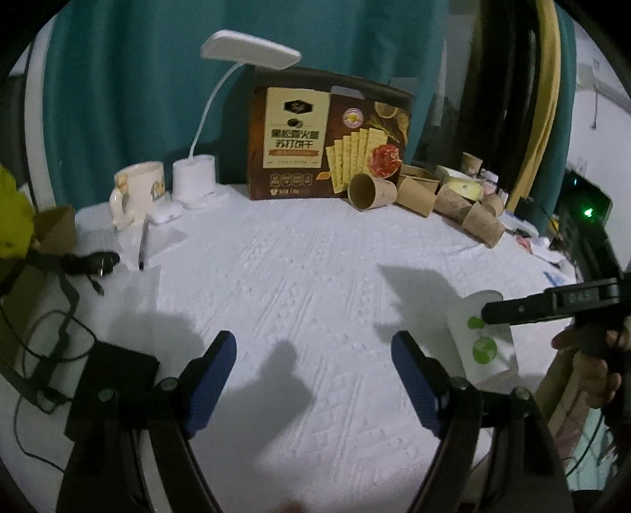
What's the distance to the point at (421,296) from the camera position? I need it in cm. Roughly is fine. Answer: 28 cm
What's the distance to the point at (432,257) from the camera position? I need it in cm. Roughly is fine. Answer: 36 cm
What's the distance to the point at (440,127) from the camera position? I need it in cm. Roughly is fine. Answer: 113 cm
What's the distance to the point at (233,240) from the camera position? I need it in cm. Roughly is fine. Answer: 33 cm
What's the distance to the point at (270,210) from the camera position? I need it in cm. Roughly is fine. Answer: 41 cm
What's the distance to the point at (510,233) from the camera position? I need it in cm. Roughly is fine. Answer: 50 cm
